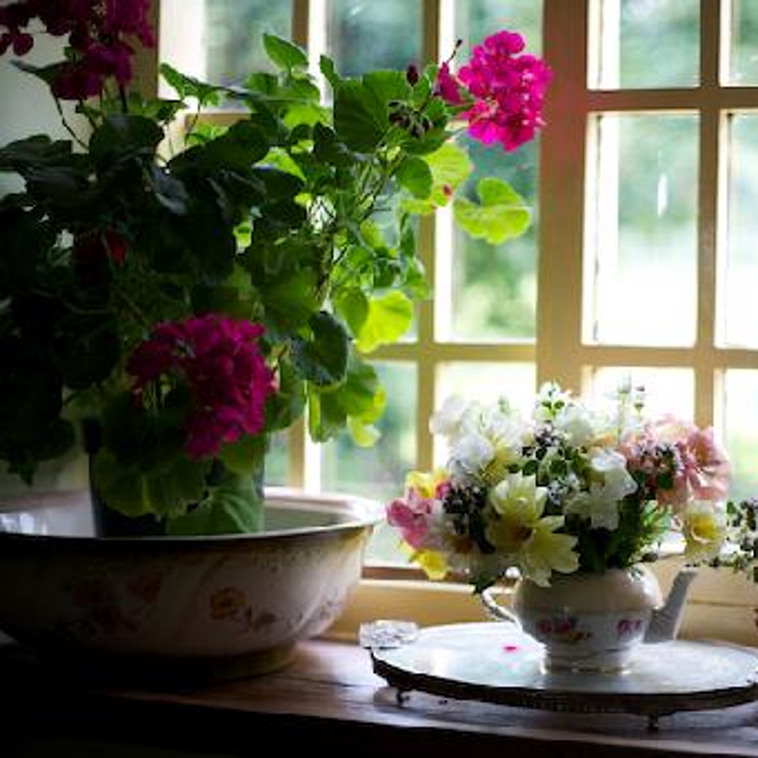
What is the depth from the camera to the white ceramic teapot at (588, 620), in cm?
264.4
